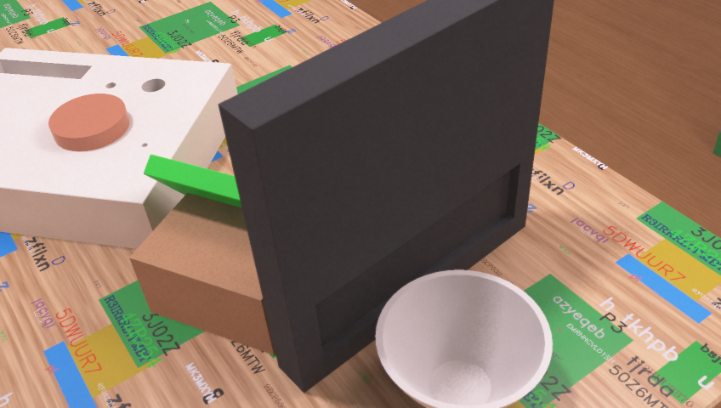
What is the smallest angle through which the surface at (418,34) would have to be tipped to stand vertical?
About 89°

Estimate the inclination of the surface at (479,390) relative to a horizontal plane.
About 0°

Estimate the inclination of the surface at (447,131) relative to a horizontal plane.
About 90°

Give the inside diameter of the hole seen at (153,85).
About 19 mm

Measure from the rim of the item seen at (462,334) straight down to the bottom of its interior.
About 47 mm

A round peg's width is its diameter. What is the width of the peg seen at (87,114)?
About 55 mm

